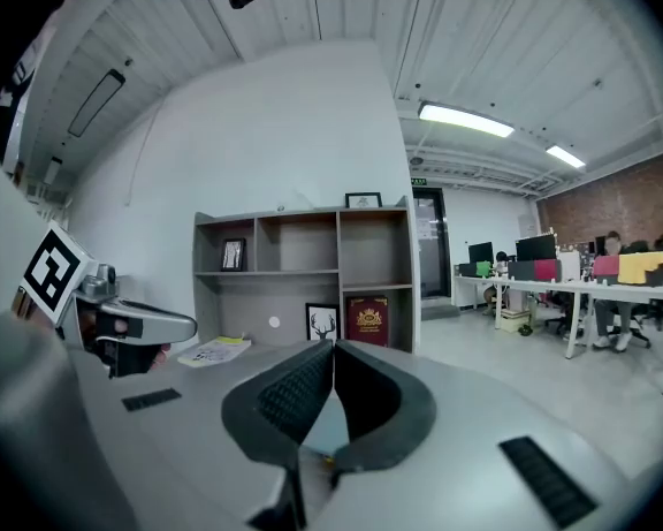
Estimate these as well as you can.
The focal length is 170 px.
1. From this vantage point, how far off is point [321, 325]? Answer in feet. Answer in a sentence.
The distance between the lens and point [321, 325] is 2.3 feet.
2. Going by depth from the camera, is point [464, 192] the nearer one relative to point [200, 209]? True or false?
False.
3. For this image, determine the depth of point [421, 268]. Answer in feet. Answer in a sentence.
From the viewpoint of this photo, point [421, 268] is 10.8 feet away.
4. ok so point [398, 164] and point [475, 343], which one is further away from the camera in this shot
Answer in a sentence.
In terms of distance to the camera, between point [398, 164] and point [475, 343] the larger belongs to point [475, 343].
